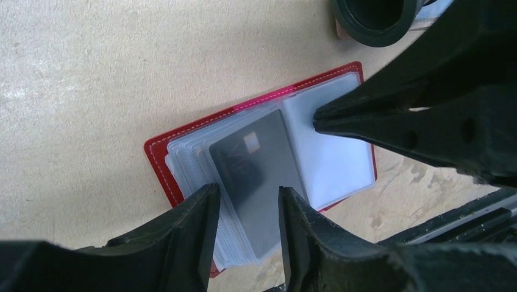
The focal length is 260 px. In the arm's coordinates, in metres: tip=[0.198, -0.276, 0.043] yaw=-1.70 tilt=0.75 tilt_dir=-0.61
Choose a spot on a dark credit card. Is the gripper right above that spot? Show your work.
Dark credit card: at (256, 176)
Where the gripper would land: (241, 183)
Gap right in the picture ~ 0.011 m
Gap up in the picture ~ 0.002 m
Picture right, in the arm's axes = (cos(yaw), sin(yaw)) = (cos(-1.70), sin(-1.70)) = (-0.129, -0.992)
Picture up, in the arm's axes = (-sin(yaw), cos(yaw)) = (0.992, -0.129)
Move = gap right * picture right + gap up * picture up = 0.011 * (-0.129, -0.992) + 0.002 * (0.992, -0.129) = (0.001, -0.011) m
Target = tip + move = (0.198, -0.276) + (0.001, -0.011) = (0.199, -0.287) m
Distance to move = sqrt(0.001**2 + (-0.011)**2) = 0.011 m
Lined up (within 0.02 m)? 0.011 < 0.02, so yes
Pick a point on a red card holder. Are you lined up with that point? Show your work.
Red card holder: at (157, 159)
Where the gripper would land: (241, 183)
Gap right in the picture ~ -0.046 m
Gap up in the picture ~ 0.016 m
Picture right, in the arm's axes = (cos(yaw), sin(yaw)) = (cos(-1.70), sin(-1.70)) = (-0.129, -0.992)
Picture up, in the arm's axes = (-sin(yaw), cos(yaw)) = (0.992, -0.129)
Move = gap right * picture right + gap up * picture up = -0.046 * (-0.129, -0.992) + 0.016 * (0.992, -0.129) = (0.022, 0.044) m
Target = tip + move = (0.198, -0.276) + (0.022, 0.044) = (0.220, -0.232) m
Distance to move = sqrt(0.022**2 + 0.044**2) = 0.049 m
Lined up (within 0.02 m)? 0.049 >= 0.02, so no
